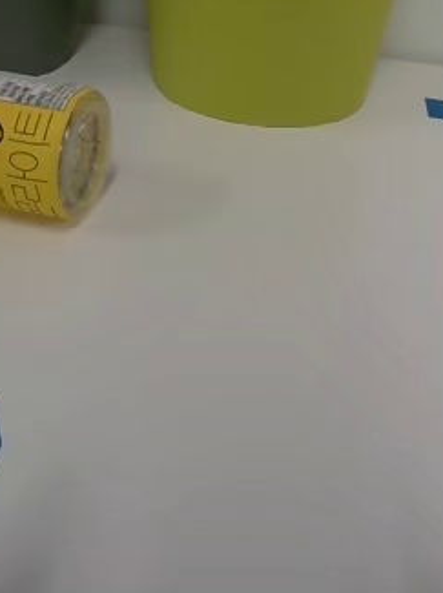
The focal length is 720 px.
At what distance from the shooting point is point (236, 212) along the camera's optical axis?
37.0 centimetres

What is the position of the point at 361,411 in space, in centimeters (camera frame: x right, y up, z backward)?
(5.1, -4.1, -26.6)

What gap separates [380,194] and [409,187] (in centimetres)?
2.3

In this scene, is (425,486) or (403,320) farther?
(403,320)

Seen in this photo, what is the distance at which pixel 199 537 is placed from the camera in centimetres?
22.3

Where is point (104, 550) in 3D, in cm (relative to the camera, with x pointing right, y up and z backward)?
(-3.3, -7.2, -21.8)

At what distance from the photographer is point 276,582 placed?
0.213 m

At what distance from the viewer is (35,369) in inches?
10.72

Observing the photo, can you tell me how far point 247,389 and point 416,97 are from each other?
1.104ft

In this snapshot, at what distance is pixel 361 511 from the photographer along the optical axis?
9.16 inches

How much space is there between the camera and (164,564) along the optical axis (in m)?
0.216

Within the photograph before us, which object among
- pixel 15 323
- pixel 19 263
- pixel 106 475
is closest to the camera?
pixel 106 475

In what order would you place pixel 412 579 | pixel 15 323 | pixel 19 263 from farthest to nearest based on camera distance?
1. pixel 19 263
2. pixel 15 323
3. pixel 412 579

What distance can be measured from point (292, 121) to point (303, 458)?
0.878 feet

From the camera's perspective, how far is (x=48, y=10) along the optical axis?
1.561 ft

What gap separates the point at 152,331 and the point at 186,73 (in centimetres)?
22.5

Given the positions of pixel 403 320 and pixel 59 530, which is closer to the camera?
pixel 59 530

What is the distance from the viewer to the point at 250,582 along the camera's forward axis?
0.213m

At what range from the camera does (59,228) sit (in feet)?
1.135

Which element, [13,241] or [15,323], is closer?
[15,323]

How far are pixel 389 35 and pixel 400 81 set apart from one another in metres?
0.058

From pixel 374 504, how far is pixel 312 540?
0.025 metres

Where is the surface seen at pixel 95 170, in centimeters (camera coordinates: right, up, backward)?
(-6.2, 6.3, -35.5)
